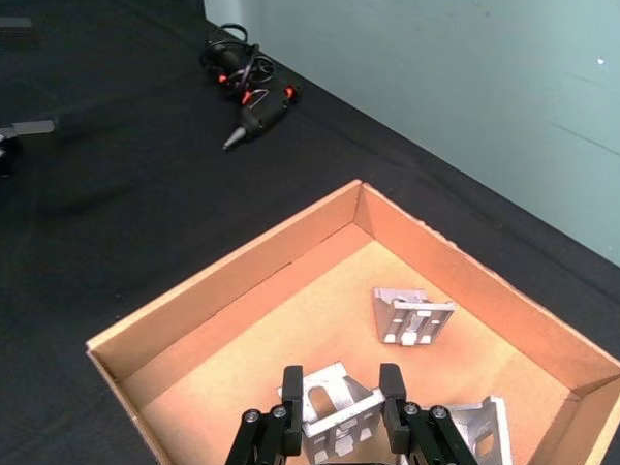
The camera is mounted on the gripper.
how far point [115, 235] from point [525, 375]
Measure in millimetres.
Approximately 289 millimeters.
Could you estimate how far point [114, 199] is from the camera (millimetres)?
Approximately 315 millimeters.
Find the distance between point [115, 235] and the camera. Measure in millimetres.
Approximately 292 millimeters.
What's the z-distance of point [559, 253] from the camera (millimetres)?
Approximately 319 millimeters.
